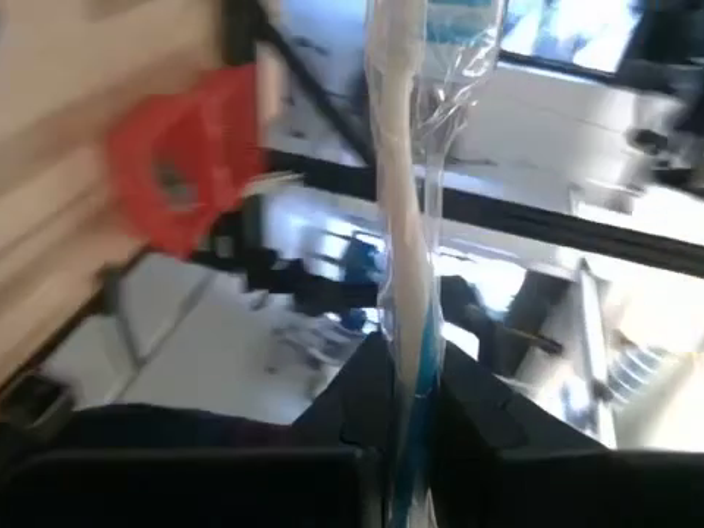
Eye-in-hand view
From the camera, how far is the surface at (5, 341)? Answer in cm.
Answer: Approximately 39.3 cm.
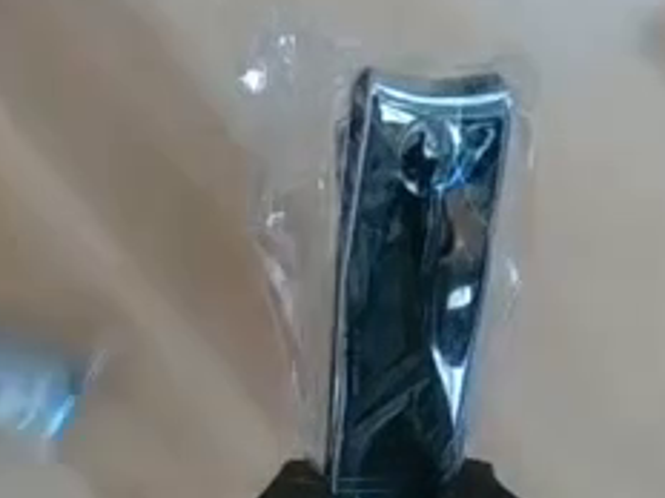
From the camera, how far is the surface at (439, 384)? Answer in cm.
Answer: Approximately 9.4 cm.
